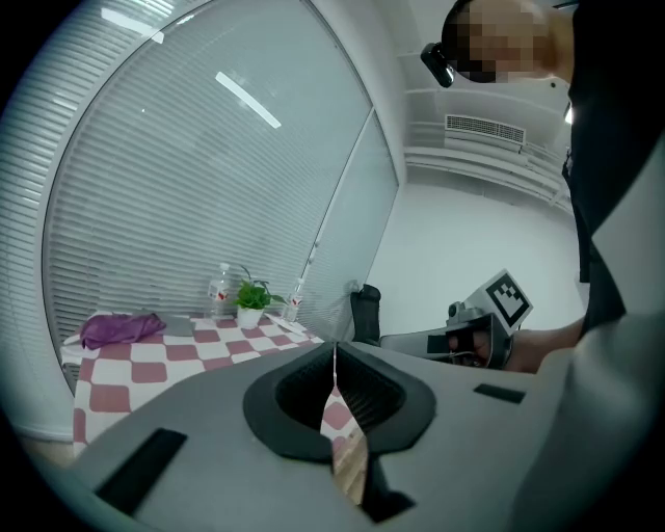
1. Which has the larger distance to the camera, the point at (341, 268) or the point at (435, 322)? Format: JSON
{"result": "point at (435, 322)"}
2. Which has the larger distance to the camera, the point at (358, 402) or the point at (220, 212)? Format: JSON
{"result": "point at (220, 212)"}
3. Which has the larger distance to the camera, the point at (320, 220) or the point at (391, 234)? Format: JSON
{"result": "point at (391, 234)"}
